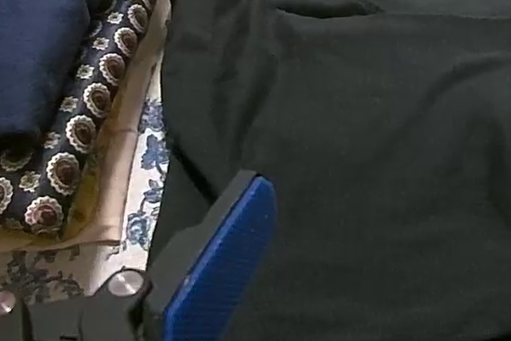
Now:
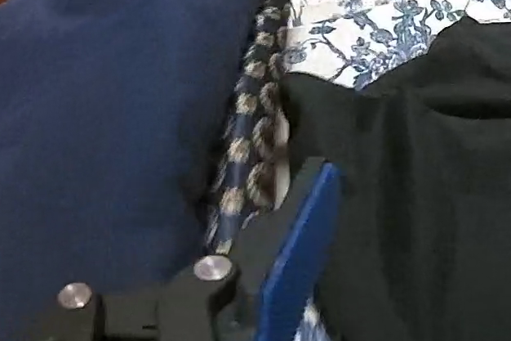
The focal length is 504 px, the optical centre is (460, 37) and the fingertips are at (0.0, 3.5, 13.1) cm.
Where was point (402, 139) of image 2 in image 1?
[245, 22]
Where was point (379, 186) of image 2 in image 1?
[225, 48]
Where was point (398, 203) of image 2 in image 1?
[233, 58]
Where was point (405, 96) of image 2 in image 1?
out of view
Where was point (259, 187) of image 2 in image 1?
[122, 41]
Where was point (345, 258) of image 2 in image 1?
[185, 87]
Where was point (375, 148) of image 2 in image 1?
[228, 27]
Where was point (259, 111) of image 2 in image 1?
out of view
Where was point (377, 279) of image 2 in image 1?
[205, 101]
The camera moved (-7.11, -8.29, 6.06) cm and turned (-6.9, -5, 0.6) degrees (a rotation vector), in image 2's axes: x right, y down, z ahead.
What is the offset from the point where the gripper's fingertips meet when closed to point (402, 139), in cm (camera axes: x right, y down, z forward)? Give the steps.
Same point in image 1: (245, 22)
Lens distortion: significant, but it mostly cancels in the depth
With the camera's turn undone = (245, 22) rotated by (6.9, 5, -0.6) degrees = (293, -36)
Parallax in y = -36 - 139 = -175 px
Pixels from centre = -36 - 37 = -73 px
Depth = (focal length * move down - pixels from centre * move ahead) / parallax = (504 * (-8.29) - (-73) * 6.06) / (-175) = (-4178.16 - (-442.38)) / (-175) = -3735.78 / (-175) = 21.3 cm
Right of the camera = (x - centre x) * depth / focal length = (402 - 460) * 21.3 / 504 = -2.5 cm
Down from the camera = (y - centre y) * depth / focal length = (139 - 37) * 21.3 / 504 = 4.3 cm
Offset = (right, down, depth) - fingertips = (-2.5, 4.3, 21.3) - (0.0, 3.5, 13.1) = (-2.5, 0.8, 8.2) cm
Is that point where the fingertips would close? no
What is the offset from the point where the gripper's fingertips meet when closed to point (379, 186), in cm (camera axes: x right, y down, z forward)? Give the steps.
Same point in image 1: (225, 48)
Lens distortion: significant, but it mostly cancels in the depth
With the camera's turn undone = (225, 48) rotated by (6.9, 5, -0.6) degrees = (276, -10)
Parallax in y = -10 - 186 = -196 px
Pixels from centre = -10 - 37 = -47 px
Depth = (focal length * move down - pixels from centre * move ahead) / parallax = (504 * (-8.29) - (-47) * 6.06) / (-196) = (-4178.16 - (-284.82)) / (-196) = -3893.34 / (-196) = 19.9 cm
Right of the camera: about -3.3 cm
Down from the camera: about 6.1 cm
Offset = (right, down, depth) - fingertips = (-3.3, 6.1, 19.9) - (0.0, 3.5, 13.1) = (-3.3, 2.6, 6.8) cm
Is that point where the fingertips would close? no
